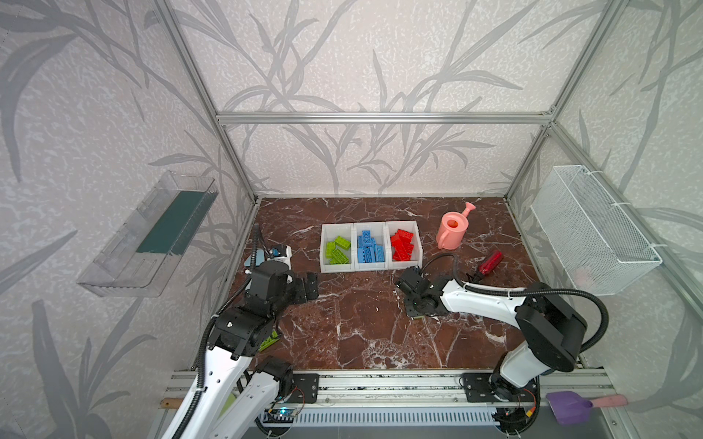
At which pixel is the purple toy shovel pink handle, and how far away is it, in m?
(569, 408), 0.715 m
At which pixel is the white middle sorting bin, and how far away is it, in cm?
(376, 229), 106.3 cm
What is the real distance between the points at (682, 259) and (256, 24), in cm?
120.3
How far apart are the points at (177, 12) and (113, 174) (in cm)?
48.5
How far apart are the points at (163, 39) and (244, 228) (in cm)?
69.1
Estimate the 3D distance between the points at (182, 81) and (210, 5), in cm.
23.0
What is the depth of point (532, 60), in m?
0.842
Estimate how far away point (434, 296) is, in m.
0.619
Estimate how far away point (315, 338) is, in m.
0.838
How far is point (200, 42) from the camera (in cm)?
79.4
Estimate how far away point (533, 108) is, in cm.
95.6
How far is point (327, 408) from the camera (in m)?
0.726
